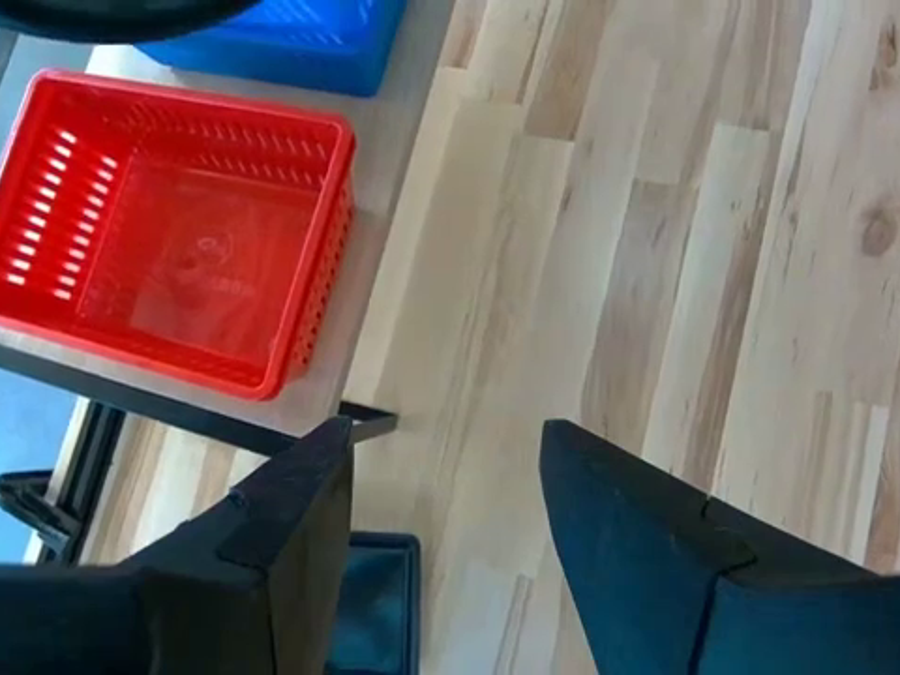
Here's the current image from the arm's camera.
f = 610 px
<question>Which vertical edge of the picture, right or left, is furthest from the blue basket at (300, 44)?</question>
<answer>Right</answer>
<question>Would the test x < width / 2 evaluate to true for the red basket at (160, 242)?</question>
<answer>Yes</answer>
